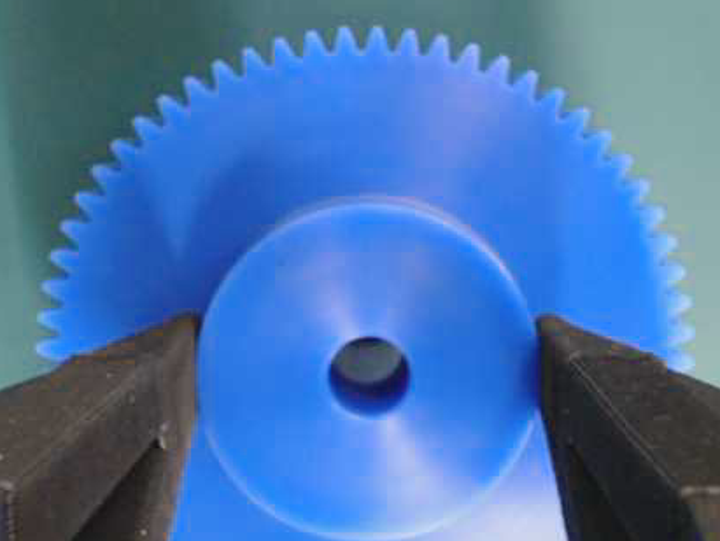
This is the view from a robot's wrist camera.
- Point (447, 368) is how far from the camera? Roughly is fine.
- 16 cm
- Let me check the distance from point (25, 231) to point (447, 368). Roughly is fine.
- 7 cm
- In this picture, how far from the camera is point (614, 410)? Roughly is fine.
- 12 cm
